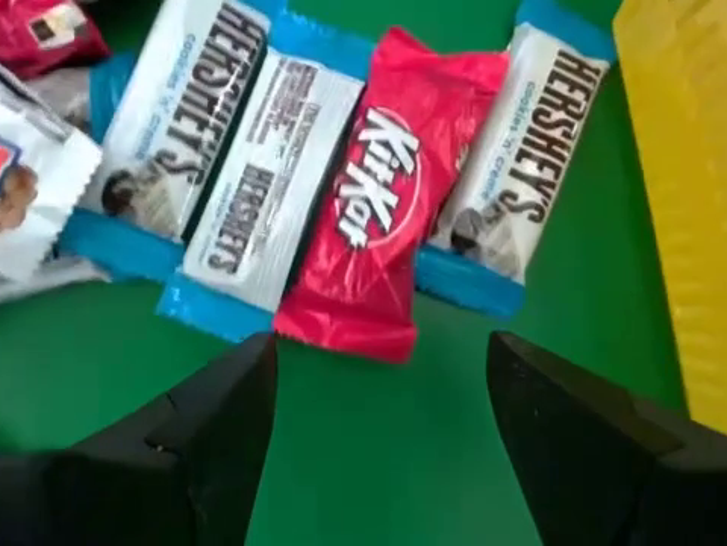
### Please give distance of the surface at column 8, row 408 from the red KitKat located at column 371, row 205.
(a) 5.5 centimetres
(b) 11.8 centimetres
(b) 11.8 centimetres

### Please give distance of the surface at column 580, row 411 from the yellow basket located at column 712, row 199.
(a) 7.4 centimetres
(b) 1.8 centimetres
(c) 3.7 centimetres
(a) 7.4 centimetres

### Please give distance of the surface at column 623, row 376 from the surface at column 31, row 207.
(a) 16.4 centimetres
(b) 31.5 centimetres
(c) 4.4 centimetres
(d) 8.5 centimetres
(a) 16.4 centimetres

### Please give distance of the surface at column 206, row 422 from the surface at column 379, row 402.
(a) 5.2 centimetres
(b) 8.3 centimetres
(b) 8.3 centimetres

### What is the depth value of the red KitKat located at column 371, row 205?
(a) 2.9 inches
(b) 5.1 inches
(b) 5.1 inches

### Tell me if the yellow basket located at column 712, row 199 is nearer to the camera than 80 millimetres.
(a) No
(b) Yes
(a) No

